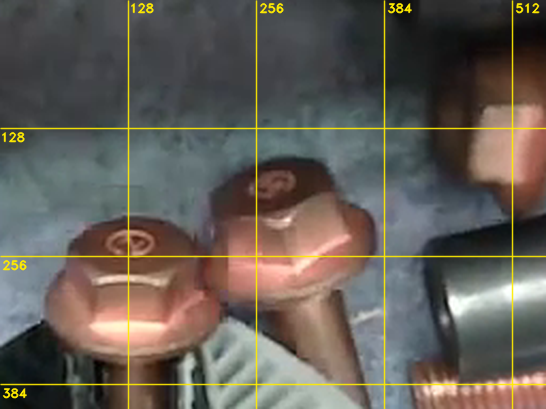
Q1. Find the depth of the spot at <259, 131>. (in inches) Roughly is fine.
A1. I'd say 5 inches.

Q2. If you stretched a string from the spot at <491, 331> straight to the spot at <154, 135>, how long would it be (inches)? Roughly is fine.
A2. Roughly 2 inches in a straight line.

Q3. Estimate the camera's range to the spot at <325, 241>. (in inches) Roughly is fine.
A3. Looks like 4 inches.

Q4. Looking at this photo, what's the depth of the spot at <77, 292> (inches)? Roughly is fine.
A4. Maybe 4 inches.

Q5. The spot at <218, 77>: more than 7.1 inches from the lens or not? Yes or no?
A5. no

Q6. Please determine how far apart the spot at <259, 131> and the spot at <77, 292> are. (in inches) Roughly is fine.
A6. They're about 1 inch apart.

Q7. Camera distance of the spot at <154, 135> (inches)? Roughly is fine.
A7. I'd estimate 5 inches.

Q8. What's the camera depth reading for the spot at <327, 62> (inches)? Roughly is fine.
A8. Roughly 4 inches from the viewpoint.

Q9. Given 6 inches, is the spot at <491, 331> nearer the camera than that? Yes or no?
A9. yes

